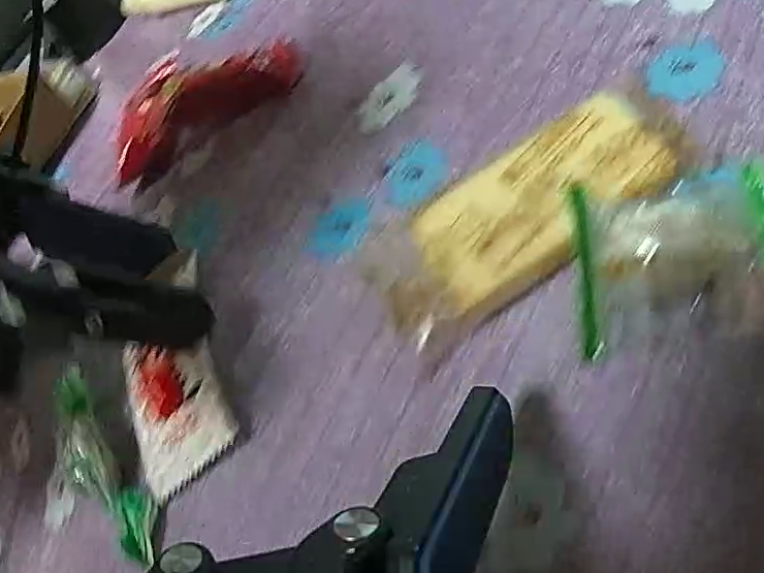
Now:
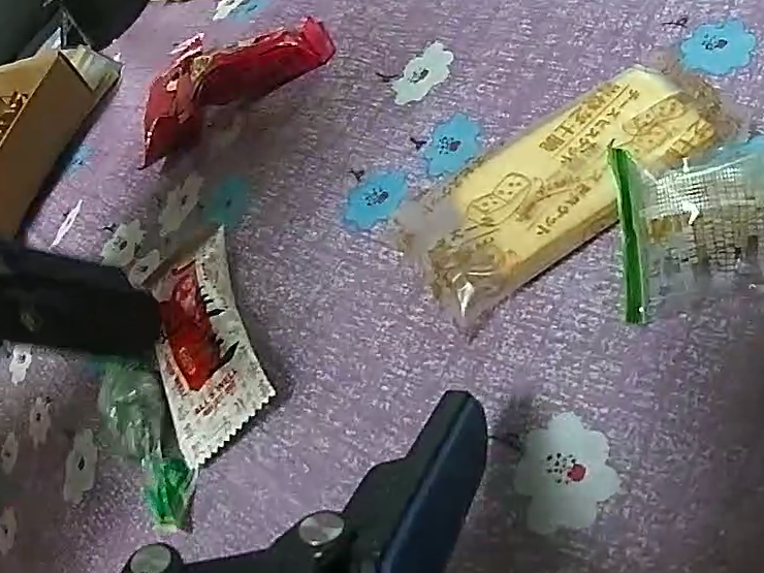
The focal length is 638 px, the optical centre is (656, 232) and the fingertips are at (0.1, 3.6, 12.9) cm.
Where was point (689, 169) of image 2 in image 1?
[647, 206]
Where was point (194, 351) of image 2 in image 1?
[163, 382]
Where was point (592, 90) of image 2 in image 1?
[556, 116]
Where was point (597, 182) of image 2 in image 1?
[555, 217]
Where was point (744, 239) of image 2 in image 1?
[703, 279]
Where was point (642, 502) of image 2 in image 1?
[600, 543]
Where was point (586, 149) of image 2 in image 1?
[547, 180]
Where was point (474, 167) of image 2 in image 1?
[436, 197]
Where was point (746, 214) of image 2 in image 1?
[705, 254]
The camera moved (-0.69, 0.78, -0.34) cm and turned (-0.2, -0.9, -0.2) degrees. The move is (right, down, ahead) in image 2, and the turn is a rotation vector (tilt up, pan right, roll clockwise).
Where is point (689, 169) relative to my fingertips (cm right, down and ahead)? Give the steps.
In image 1: (647, 206)
Lens distortion: small
Corrected for the turn = (647, 206) rotated by (0.2, 0.9, 0.2) degrees = (657, 204)
Parallax in y = 204 − 169 = 35 px
Pixels from centre = 204 − 232 = -28 px
Depth = (focal length × move down − pixels from centre × move ahead) ÷ parallax = (638 × 0.78 − (-28) × (-0.34)) ÷ 35 = (497.64 − 9.52) ÷ 35 = 488.12 ÷ 35 = 13.9 cm
Right of the camera = (x − centre x) × depth ÷ focal length = (689 − 656) × 13.9 ÷ 638 = 0.7 cm
Down from the camera = (y − centre y) × depth ÷ focal length = (169 − 232) × 13.9 ÷ 638 = -1.4 cm
From the fingertips = (right, down, depth) − fingertips = (0.7, -1.4, 13.9) − (0.1, 3.6, 12.9) = (0.6, -5.0, 1.0) cm
Between the fingers? no
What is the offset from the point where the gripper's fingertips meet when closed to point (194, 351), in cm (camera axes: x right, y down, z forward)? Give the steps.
In image 1: (163, 382)
Lens distortion: too large to triangulate
Depth ≈ 14.3 cm
Right of the camera ≈ -13.1 cm
Down from the camera ≈ 3.4 cm
From the fingertips = (right, down, depth) − fingertips = (-13.1, 3.4, 14.3) − (0.1, 3.6, 12.9) = (-13.2, -0.2, 1.4) cm
Between the fingers? no
